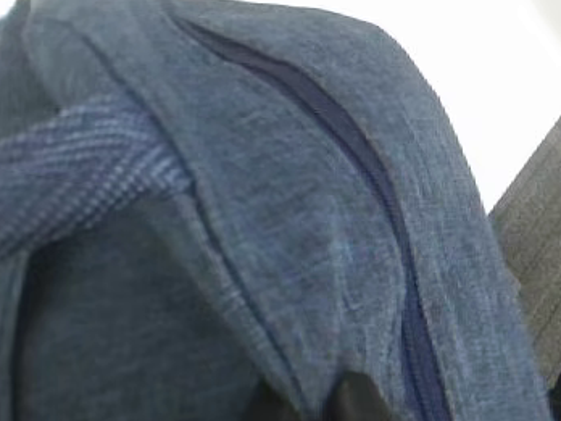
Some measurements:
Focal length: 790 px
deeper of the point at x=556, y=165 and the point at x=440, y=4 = point at x=556, y=165
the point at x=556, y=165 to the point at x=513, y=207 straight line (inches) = 6
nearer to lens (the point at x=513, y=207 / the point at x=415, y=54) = point at x=415, y=54
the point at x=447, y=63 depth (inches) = 21
